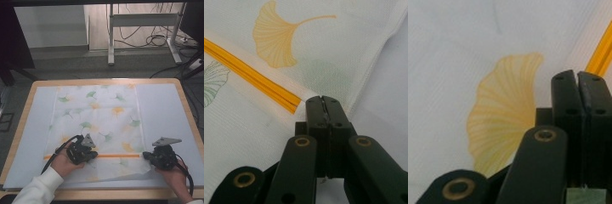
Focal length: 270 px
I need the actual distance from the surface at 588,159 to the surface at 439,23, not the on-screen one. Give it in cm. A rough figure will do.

9

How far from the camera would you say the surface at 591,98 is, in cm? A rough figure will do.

8

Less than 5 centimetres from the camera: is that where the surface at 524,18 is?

nope

